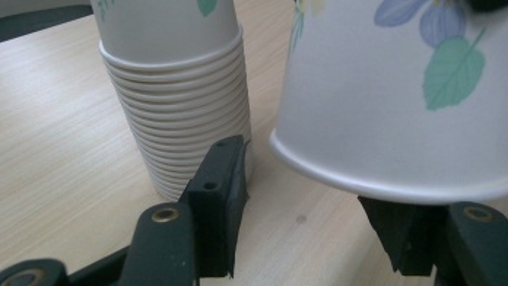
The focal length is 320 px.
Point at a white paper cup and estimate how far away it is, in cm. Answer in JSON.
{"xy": [162, 5], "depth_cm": 12.7}
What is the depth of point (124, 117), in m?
0.278
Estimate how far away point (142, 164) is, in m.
0.235
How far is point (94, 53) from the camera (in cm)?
37.6
